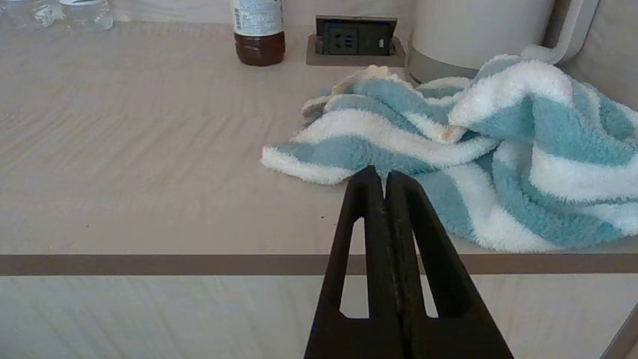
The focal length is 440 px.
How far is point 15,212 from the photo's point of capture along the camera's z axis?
13.20 inches

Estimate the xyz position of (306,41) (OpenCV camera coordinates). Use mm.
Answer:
(-18, -206, 663)

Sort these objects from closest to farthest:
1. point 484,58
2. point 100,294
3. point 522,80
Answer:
point 522,80 → point 100,294 → point 484,58

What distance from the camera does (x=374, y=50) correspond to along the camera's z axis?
2.031 feet

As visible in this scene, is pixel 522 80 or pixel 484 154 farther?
pixel 484 154

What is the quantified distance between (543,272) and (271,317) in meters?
0.20

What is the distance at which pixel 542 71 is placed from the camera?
0.829 ft

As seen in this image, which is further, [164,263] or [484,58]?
[484,58]

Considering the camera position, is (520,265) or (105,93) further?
(105,93)

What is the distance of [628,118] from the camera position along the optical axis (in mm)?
310

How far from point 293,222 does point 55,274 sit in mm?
165

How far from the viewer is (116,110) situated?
18.67 inches

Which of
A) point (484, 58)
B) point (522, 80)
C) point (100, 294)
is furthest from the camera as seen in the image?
point (484, 58)

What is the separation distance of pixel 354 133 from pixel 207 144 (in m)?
0.15

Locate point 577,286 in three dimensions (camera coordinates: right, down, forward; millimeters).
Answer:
(195, 81, 308)

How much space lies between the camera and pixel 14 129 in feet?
1.44

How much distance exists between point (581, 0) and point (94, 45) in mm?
603

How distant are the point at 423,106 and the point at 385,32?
0.963 ft

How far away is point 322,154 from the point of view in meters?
0.35

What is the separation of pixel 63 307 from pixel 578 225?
369mm

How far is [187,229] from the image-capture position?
0.32 metres

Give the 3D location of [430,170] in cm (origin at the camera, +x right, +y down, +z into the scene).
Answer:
(8.9, -0.7, 34.1)

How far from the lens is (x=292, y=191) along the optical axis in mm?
355
